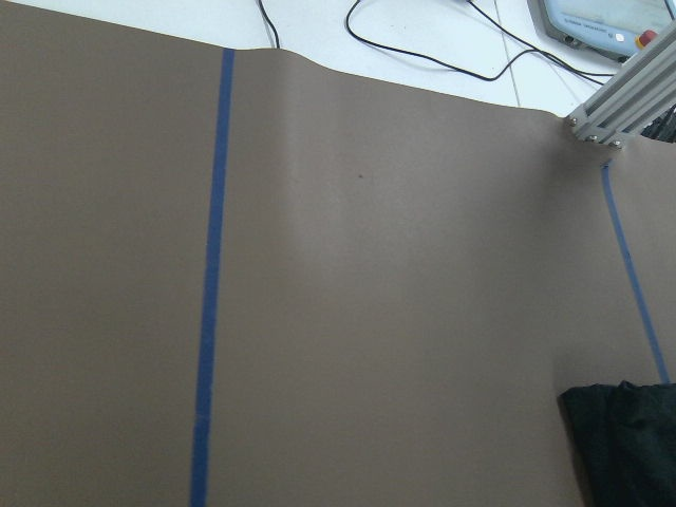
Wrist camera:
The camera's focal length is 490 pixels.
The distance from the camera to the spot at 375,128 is 18 inches.
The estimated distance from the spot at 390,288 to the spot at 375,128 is 6 inches.
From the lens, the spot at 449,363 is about 15 inches away.
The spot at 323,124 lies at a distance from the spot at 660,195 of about 15 inches.
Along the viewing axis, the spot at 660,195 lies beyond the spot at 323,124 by 4 inches.
